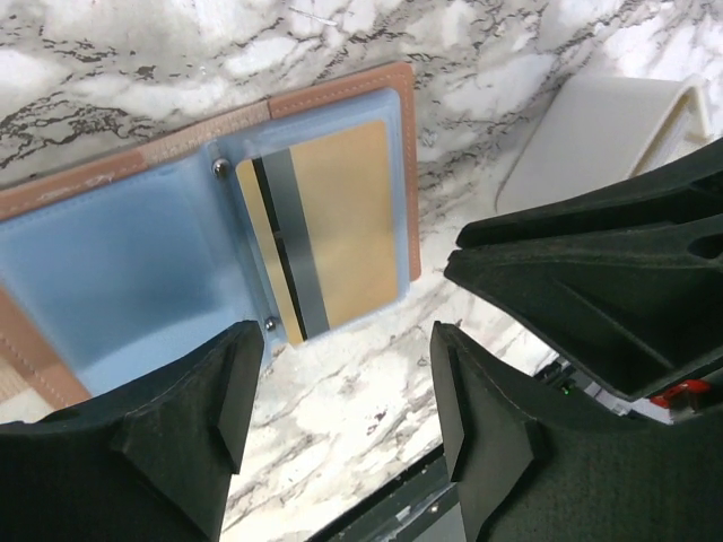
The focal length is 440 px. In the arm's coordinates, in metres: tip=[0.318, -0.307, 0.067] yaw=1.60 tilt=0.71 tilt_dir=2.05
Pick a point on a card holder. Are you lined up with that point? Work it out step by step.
Card holder: at (252, 215)
Where the gripper would land if it went straight down: (295, 288)
Gap right in the image ≈ -0.013 m
Gap up in the image ≈ 0.034 m
Image right, in the arm's axes = (cos(yaw), sin(yaw)) = (cos(1.60), sin(1.60)) = (-0.029, 1.000)
Image up, in the arm's axes = (-sin(yaw), cos(yaw)) = (-1.000, -0.029)
Move = gap right × image right + gap up × image up = -0.013 × (-0.029, 1.000) + 0.034 × (-1.000, -0.029) = (-0.034, -0.014) m
Goal = tip + move = (0.318, -0.307) + (-0.034, -0.014) = (0.284, -0.321) m
Length of the move = √((-0.034)² + (-0.014)²) = 0.037 m
Lined up (within 0.02 m)? 0.037 ≥ 0.02, so no
